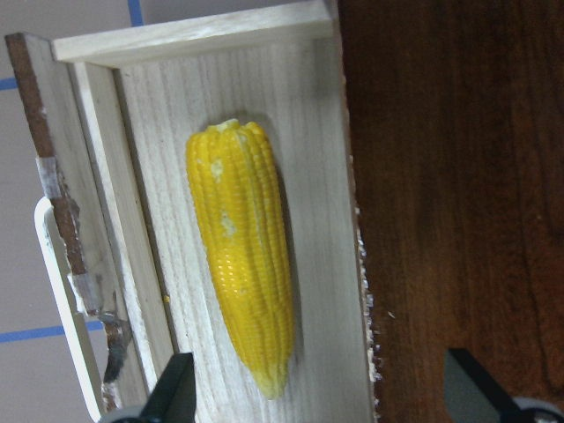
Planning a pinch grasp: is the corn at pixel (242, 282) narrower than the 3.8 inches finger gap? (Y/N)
Y

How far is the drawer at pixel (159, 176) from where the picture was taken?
10.4 inches or so.

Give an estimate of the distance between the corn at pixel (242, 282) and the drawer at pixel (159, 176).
Estimated: 3.6 inches.

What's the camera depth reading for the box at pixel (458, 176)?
Roughly 7.3 inches from the viewpoint.

